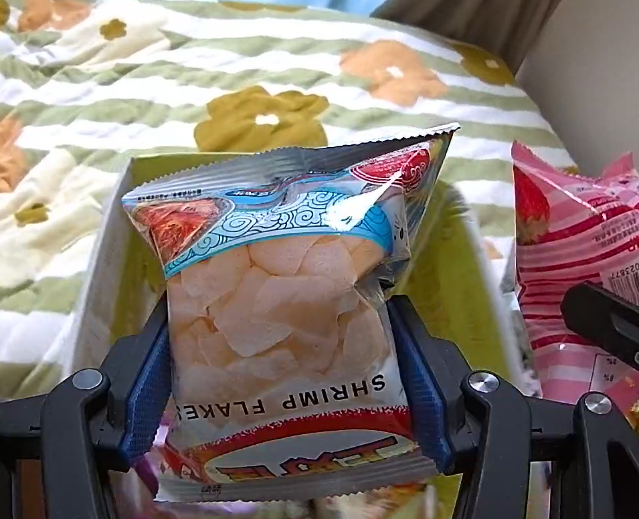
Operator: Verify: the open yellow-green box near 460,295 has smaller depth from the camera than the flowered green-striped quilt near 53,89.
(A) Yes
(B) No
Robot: (A)
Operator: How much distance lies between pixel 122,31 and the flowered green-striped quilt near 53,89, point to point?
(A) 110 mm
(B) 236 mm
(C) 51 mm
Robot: (B)
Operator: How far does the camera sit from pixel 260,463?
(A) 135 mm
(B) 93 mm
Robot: (B)
